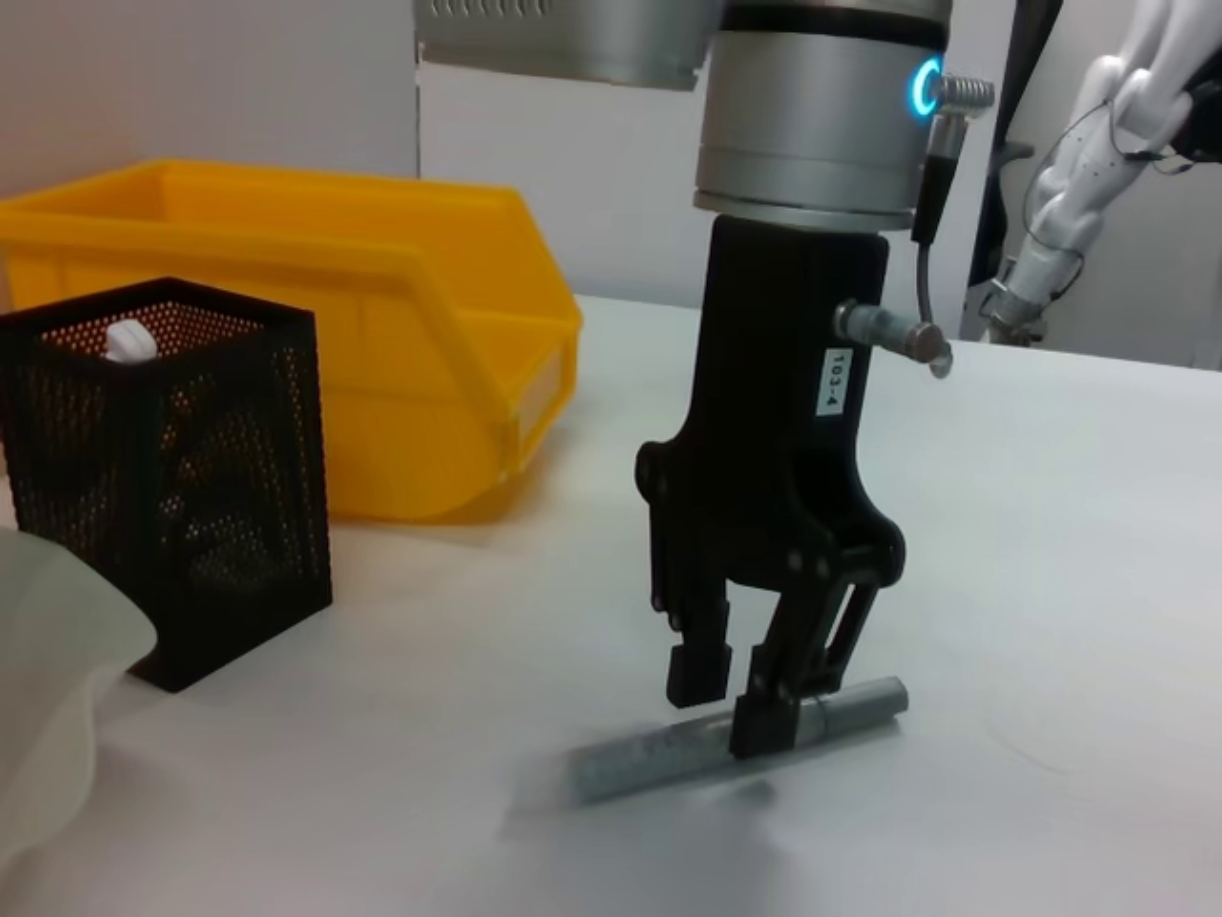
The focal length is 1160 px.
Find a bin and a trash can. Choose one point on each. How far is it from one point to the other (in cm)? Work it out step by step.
Bin: pixel (440, 297), depth ≈ 43.3 cm
Trash can: pixel (172, 467), depth ≈ 34.7 cm
Offset across the image ≈ 9.2 cm
Depth offset = 43.3 − 34.7 = 8.6 cm
Distance = √(offset across the image² + depth offset²) = √(9.2² + 8.6²) = 12.6 cm
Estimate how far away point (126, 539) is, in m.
0.352
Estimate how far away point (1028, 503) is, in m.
0.536
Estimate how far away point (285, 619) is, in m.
0.406
